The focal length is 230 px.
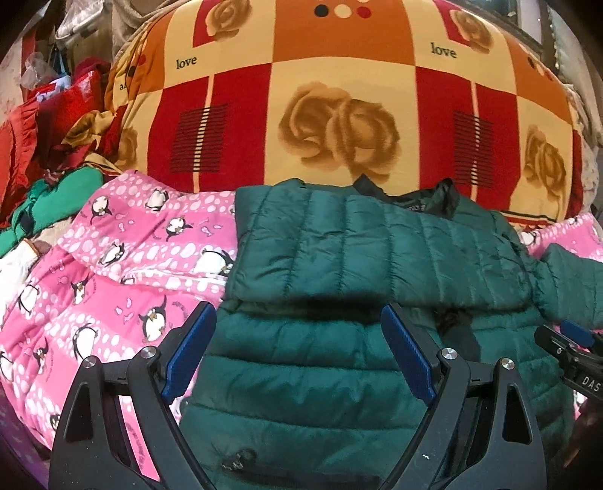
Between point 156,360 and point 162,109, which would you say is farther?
point 162,109

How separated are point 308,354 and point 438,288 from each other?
0.134 m

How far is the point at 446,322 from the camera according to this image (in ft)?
0.614

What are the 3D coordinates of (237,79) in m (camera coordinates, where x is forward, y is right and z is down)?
(0.346, -0.116, -0.317)

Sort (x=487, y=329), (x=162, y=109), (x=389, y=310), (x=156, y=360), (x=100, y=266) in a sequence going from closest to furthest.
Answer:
(x=156, y=360), (x=389, y=310), (x=487, y=329), (x=100, y=266), (x=162, y=109)

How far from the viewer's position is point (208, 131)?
375 millimetres

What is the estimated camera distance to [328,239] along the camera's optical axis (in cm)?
23.0

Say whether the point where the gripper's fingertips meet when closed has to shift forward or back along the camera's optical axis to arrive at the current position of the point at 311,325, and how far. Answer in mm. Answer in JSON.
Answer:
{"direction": "forward", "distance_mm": 52}

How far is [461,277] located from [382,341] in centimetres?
11.6

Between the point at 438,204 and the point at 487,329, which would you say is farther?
the point at 438,204

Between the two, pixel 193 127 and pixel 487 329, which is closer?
pixel 487 329

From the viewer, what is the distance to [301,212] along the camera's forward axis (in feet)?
0.846

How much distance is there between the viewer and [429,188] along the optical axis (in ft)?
1.105

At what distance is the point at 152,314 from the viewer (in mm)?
210

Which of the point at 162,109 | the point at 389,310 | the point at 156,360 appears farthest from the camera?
the point at 162,109

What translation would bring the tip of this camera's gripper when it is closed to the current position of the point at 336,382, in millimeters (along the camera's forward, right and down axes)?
(18, 28, 64)

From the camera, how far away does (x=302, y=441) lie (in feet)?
0.387

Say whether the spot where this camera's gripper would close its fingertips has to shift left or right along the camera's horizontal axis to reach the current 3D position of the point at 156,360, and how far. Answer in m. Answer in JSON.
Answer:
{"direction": "left", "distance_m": 0.051}

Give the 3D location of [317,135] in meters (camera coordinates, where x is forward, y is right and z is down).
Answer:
(0.348, 0.031, -0.181)

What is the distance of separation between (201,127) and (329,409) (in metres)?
0.469

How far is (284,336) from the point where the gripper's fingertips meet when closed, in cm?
5.9

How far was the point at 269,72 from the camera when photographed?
33.1 cm

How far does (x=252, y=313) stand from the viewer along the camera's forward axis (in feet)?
0.631

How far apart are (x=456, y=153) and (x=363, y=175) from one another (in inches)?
7.37

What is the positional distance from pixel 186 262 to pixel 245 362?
0.151 m

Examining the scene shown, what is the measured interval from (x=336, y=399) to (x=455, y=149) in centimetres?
41.6

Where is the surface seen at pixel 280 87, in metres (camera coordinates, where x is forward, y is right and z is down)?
(0.336, -0.032, -0.278)
